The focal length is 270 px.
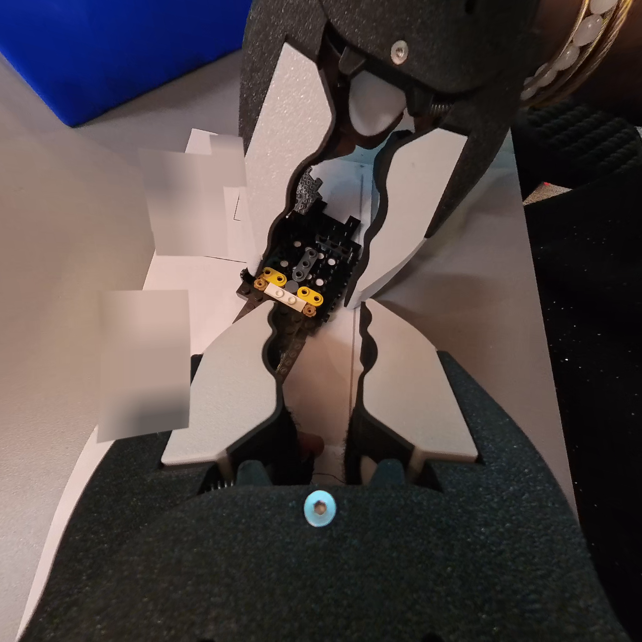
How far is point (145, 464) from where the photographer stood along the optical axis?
6.1cm

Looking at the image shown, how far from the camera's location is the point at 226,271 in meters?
0.16

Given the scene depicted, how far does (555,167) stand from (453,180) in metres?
0.27

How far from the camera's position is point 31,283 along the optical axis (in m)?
0.14

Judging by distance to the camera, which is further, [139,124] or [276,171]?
[139,124]

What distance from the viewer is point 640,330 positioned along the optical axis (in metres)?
0.16

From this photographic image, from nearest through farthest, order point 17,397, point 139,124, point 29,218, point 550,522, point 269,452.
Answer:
point 550,522, point 269,452, point 17,397, point 29,218, point 139,124

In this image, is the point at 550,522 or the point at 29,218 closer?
the point at 550,522

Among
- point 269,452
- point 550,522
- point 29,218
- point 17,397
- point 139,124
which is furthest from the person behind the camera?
point 139,124

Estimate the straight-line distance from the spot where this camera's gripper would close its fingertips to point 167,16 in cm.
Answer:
20.4

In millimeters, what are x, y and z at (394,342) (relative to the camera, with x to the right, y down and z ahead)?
(27, 8, 97)

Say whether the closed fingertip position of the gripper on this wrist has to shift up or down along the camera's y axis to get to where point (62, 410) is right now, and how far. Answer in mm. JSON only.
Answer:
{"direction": "down", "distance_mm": 51}

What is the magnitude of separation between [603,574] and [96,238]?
0.33m

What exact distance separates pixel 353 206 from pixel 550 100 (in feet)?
0.46

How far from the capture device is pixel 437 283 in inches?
7.08

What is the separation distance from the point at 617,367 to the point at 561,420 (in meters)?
0.04

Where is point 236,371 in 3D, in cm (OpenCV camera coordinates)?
(-2.7, 1.6, 8.6)

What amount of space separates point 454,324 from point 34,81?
27.7 cm

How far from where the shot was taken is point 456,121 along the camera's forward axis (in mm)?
104

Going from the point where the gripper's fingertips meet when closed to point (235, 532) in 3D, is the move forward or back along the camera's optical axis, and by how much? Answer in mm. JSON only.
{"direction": "back", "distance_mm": 98}

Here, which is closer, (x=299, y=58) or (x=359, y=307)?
(x=299, y=58)

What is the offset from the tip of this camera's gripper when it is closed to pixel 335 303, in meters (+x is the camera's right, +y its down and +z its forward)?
(0.009, -0.002, 0.016)

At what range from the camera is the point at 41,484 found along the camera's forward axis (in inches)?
4.73

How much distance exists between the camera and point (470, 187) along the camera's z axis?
0.12 meters

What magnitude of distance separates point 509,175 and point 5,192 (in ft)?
1.13

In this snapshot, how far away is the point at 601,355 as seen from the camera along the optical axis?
0.17 m

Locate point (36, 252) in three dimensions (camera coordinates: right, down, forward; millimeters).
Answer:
(-158, -38, 149)
